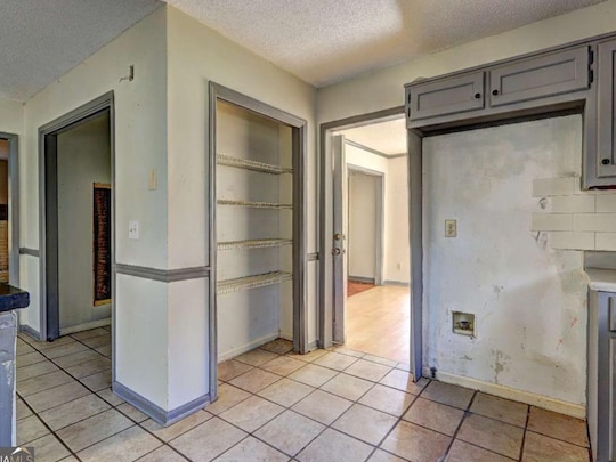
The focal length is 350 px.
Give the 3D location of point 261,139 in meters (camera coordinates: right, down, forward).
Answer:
(-0.44, -0.88, 3.34)

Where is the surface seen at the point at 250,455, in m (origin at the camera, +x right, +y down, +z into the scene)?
(-0.29, 1.14, 1.79)

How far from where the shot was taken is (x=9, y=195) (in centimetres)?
385

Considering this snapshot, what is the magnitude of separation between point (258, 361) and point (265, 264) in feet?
2.90

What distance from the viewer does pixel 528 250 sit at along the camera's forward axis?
2.19m

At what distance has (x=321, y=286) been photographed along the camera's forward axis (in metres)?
3.22

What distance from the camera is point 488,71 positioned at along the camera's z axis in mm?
2018

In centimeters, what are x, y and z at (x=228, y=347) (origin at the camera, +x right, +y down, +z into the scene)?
(-69, 102, 307)

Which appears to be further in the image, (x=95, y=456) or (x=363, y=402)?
(x=363, y=402)

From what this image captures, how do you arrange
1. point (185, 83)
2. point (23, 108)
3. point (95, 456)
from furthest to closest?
point (23, 108), point (185, 83), point (95, 456)

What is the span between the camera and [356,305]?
4.89 meters

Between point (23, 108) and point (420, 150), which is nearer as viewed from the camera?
point (420, 150)

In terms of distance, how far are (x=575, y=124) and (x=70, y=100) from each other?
374cm

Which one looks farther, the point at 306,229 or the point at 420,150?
the point at 306,229

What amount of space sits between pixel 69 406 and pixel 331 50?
9.83 feet

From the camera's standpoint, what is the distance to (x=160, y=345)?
84.2 inches

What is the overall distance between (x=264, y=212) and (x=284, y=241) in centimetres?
37

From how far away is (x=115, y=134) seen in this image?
2.41m

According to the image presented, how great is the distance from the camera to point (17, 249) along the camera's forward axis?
385 cm

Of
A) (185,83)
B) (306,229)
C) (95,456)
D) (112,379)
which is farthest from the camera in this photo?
(306,229)

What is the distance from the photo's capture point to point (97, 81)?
2619 millimetres

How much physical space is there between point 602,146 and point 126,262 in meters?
2.87

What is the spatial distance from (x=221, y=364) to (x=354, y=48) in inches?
106
